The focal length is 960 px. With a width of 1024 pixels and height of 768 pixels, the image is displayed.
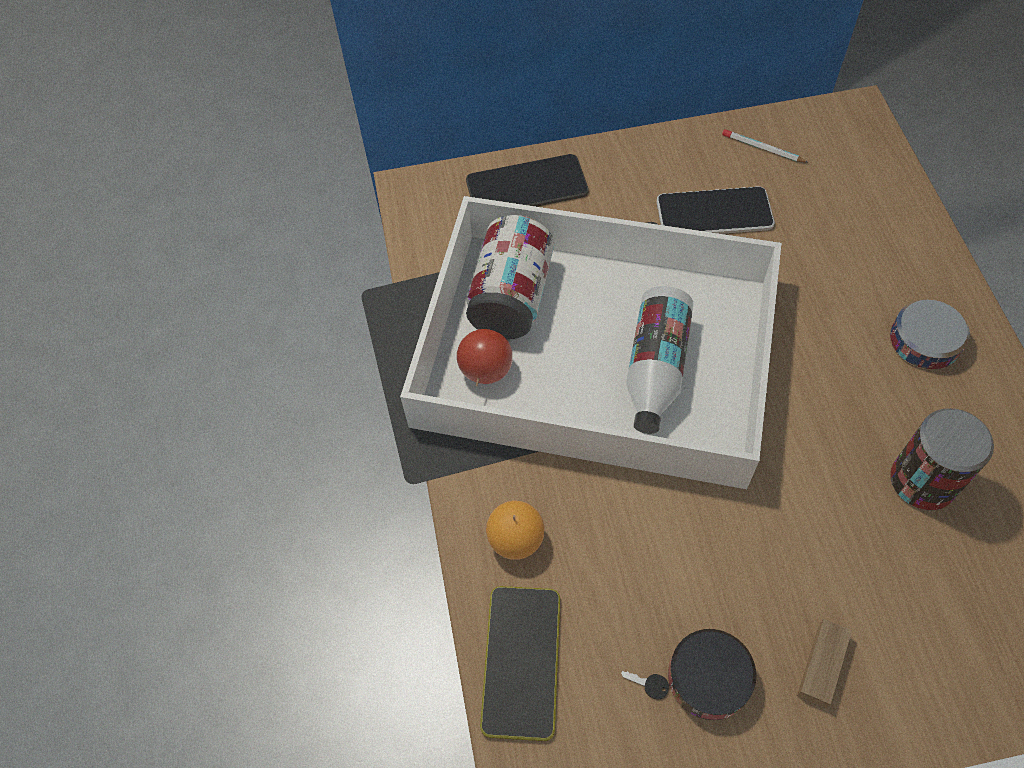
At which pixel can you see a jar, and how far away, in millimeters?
(510, 276), 1146 millimeters

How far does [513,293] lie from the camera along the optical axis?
44.84 inches

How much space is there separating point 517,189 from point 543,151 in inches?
3.37

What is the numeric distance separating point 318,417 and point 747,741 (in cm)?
122.2

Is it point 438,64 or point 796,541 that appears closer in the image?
point 796,541

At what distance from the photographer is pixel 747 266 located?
3.990 feet

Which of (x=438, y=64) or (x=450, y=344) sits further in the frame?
(x=438, y=64)

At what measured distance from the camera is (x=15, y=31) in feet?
8.506

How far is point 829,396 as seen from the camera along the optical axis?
1153 millimetres

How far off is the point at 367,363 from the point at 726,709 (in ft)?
4.113

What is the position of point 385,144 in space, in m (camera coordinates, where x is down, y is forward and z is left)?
(-0.368, 1.479, 0.194)

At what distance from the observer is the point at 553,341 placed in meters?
1.201

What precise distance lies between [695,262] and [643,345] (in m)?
0.173

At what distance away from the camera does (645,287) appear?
1.237 meters

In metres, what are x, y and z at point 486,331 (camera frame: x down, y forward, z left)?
(-0.062, 1.138, 0.030)

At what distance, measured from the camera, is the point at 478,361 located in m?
1.122

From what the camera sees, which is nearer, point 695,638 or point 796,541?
point 695,638

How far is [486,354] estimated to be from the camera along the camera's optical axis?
112.0 cm
